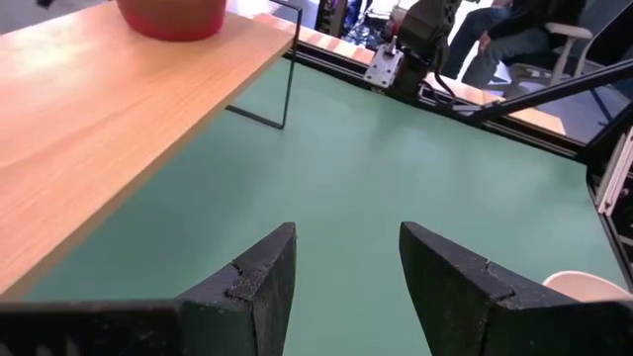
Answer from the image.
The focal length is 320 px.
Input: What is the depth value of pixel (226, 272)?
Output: Approx. 6.9 cm.
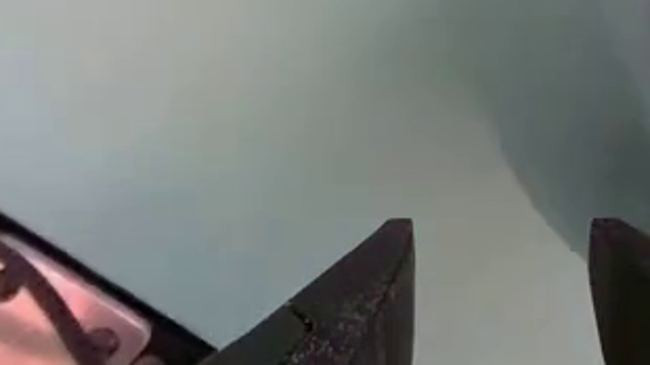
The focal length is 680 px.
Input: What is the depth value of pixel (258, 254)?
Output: Approx. 22.4 cm.
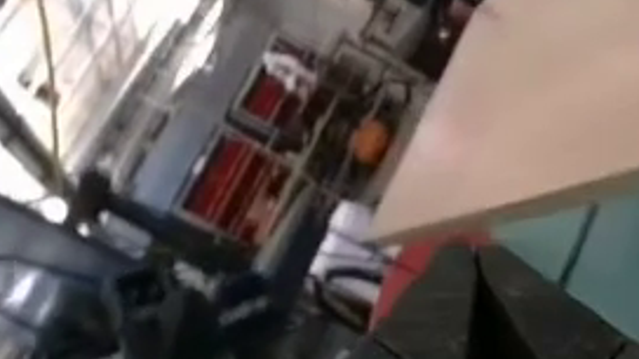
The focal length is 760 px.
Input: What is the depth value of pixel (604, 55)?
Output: Approx. 24.9 cm.
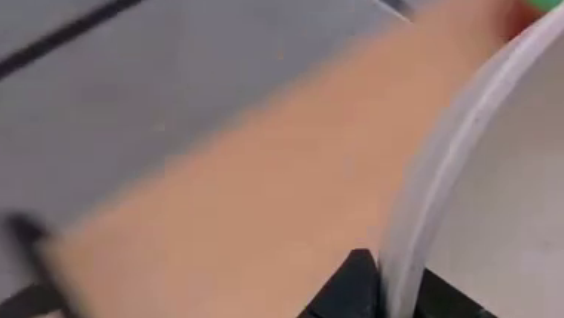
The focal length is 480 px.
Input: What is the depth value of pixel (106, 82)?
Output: Approx. 145.7 cm.
